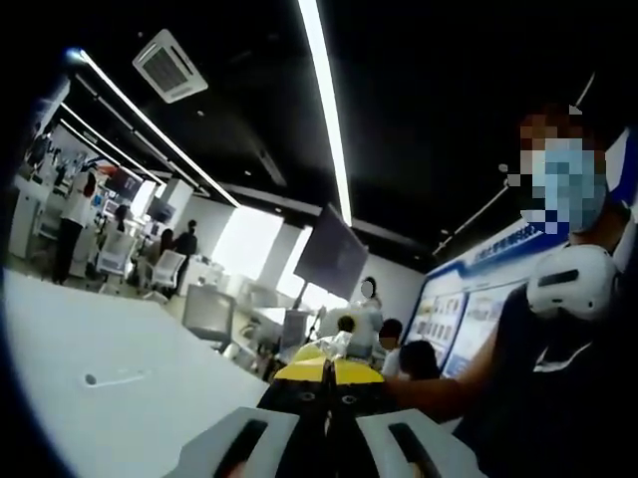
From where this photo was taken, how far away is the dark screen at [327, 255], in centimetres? around 101.7 cm
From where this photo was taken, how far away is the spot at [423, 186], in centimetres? around 248.0 cm
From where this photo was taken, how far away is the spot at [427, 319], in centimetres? around 313.8 cm
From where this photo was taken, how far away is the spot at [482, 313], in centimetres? around 160.3 cm
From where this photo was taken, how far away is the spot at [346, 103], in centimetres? around 167.2 cm
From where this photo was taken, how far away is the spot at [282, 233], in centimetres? around 516.5 cm
